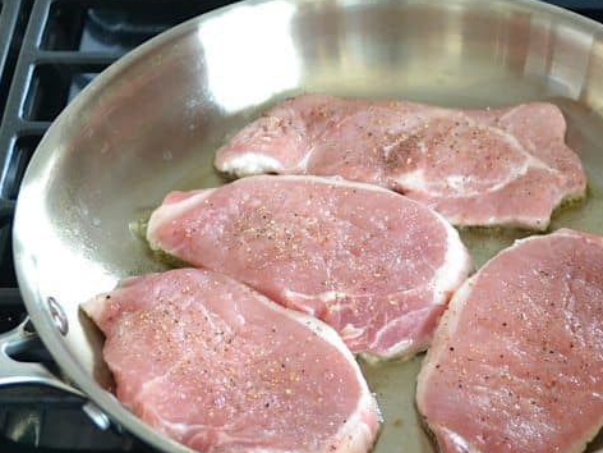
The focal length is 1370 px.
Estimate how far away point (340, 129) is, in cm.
61.8
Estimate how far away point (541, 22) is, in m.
0.622
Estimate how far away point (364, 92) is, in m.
0.645
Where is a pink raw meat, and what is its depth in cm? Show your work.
Location: (422, 154)
Edge pixels: (238, 133), (585, 177)
Span in pixels = sqrt((585 - 238)^2 + (177 - 133)^2) = 350 px
Real span: about 15.6 cm
Depth = focal length * real span / span in pixels = 1370 * 15.6 / 350 = 61.1 cm
